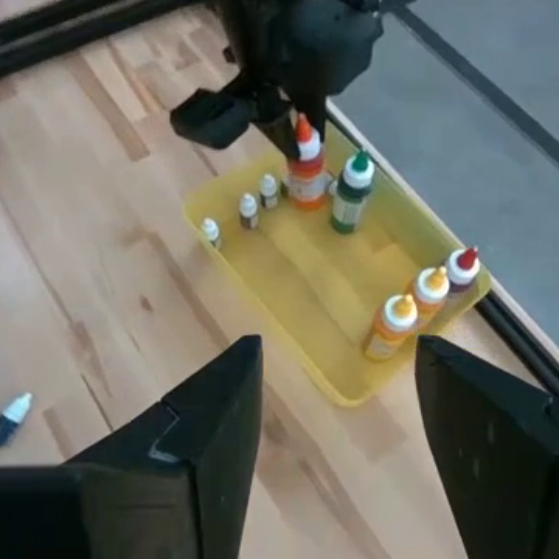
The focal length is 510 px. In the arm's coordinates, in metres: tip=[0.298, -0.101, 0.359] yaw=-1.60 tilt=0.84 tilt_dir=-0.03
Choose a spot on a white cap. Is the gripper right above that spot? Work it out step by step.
White cap: at (247, 204)
Where the gripper would land: (311, 493)
Offset right in the image ≈ -0.065 m
Offset up in the image ≈ 0.269 m
Image right, in the arm's axes = (cos(yaw), sin(yaw)) = (cos(-1.60), sin(-1.60)) = (-0.029, -1.000)
Image up, in the arm's axes = (-sin(yaw), cos(yaw)) = (1.000, -0.029)
Move = offset right · image right + offset up · image up = -0.065 · (-0.029, -1.000) + 0.269 · (1.000, -0.029) = (0.271, 0.057) m
New position = tip + move = (0.298, -0.101) + (0.271, 0.057) = (0.569, -0.044) m
Length of the move = √(0.271² + 0.057²) = 0.277 m
Lined up (within 0.02 m)? 0.277 ≥ 0.02, so no
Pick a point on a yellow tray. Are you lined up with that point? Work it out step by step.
Yellow tray: at (320, 277)
Where the gripper would land: (311, 493)
Offset right in the image ≈ 0.010 m
Offset up in the image ≈ 0.208 m
Image right, in the arm's axes = (cos(yaw), sin(yaw)) = (cos(-1.60), sin(-1.60)) = (-0.029, -1.000)
Image up, in the arm's axes = (-sin(yaw), cos(yaw)) = (1.000, -0.029)
Move = offset right · image right + offset up · image up = 0.010 · (-0.029, -1.000) + 0.208 · (1.000, -0.029) = (0.208, -0.016) m
New position = tip + move = (0.298, -0.101) + (0.208, -0.016) = (0.506, -0.117) m
Length of the move = √(0.208² + (-0.016)²) = 0.209 m
Lined up (within 0.02 m)? 0.209 ≥ 0.02, so no
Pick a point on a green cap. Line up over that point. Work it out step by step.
Green cap: at (361, 162)
Where the gripper would land: (311, 493)
Offset right in the image ≈ 0.045 m
Offset up in the image ≈ 0.275 m
Image right, in the arm's axes = (cos(yaw), sin(yaw)) = (cos(-1.60), sin(-1.60)) = (-0.029, -1.000)
Image up, in the arm's axes = (-sin(yaw), cos(yaw)) = (1.000, -0.029)
Move = offset right · image right + offset up · image up = 0.045 · (-0.029, -1.000) + 0.275 · (1.000, -0.029) = (0.274, -0.053) m
New position = tip + move = (0.298, -0.101) + (0.274, -0.053) = (0.572, -0.154) m
Length of the move = √(0.274² + (-0.053)²) = 0.279 m
Lined up to begin with (within 0.02 m)? 0.279 ≥ 0.02, so no
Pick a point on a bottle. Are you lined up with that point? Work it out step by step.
Bottle: at (351, 191)
Where the gripper would land: (311, 493)
Offset right in the image ≈ 0.038 m
Offset up in the image ≈ 0.262 m
Image right, in the arm's axes = (cos(yaw), sin(yaw)) = (cos(-1.60), sin(-1.60)) = (-0.029, -1.000)
Image up, in the arm's axes = (-sin(yaw), cos(yaw)) = (1.000, -0.029)
Move = offset right · image right + offset up · image up = 0.038 · (-0.029, -1.000) + 0.262 · (1.000, -0.029) = (0.261, -0.046) m
New position = tip + move = (0.298, -0.101) + (0.261, -0.046) = (0.559, -0.147) m
Length of the move = √(0.261² + (-0.046)²) = 0.265 m
Lined up (within 0.02 m)? 0.265 ≥ 0.02, so no
